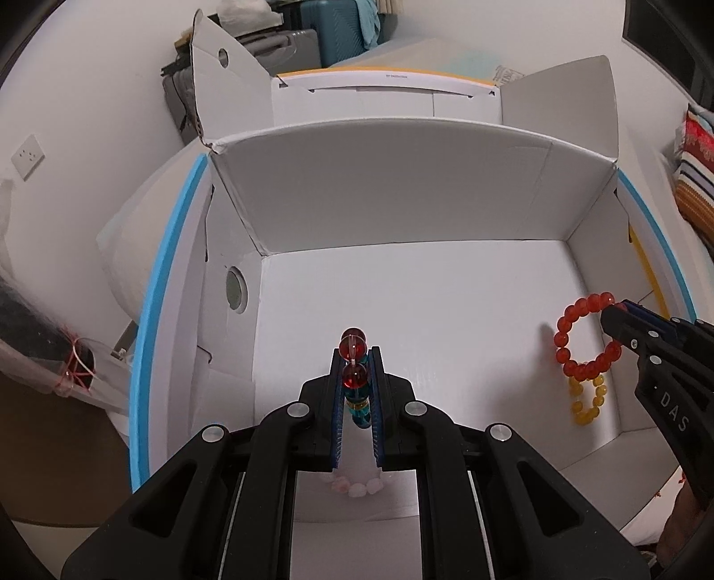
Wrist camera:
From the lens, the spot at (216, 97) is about 13.9 cm away.
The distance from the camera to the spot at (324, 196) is 18.6 cm.
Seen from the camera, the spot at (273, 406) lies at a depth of 18.0 cm.
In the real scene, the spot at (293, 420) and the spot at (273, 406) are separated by 12.8 cm, point to point.
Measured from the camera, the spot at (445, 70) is 58.4 cm away.
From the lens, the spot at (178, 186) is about 29.6 cm away.
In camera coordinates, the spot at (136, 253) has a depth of 25.8 cm.
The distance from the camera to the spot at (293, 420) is 6.9 cm.
